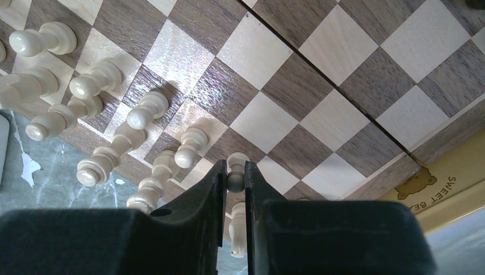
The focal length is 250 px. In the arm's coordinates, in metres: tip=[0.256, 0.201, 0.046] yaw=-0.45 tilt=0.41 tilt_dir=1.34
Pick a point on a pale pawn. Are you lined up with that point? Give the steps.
Pale pawn: at (237, 163)
Spot straight below the gripper: (240, 154)
Offset right in the image ≈ -0.001 m
Offset up in the image ≈ -0.005 m
Image right, in the arm's axes = (cos(yaw), sin(yaw)) = (cos(-0.45), sin(-0.45)) = (0.900, -0.435)
Image up, in the arm's axes = (-sin(yaw), cos(yaw)) = (0.435, 0.900)
Move = offset right * image right + offset up * image up = -0.001 * (0.900, -0.435) + (-0.005) * (0.435, 0.900) = (-0.003, -0.004) m
Target = tip + move = (0.256, 0.201) + (-0.003, -0.004) = (0.253, 0.197) m
Distance to move = sqrt((-0.003)^2 + (-0.004)^2) = 0.005 m
Lined up (within 0.02 m)? 0.005 < 0.02, so yes
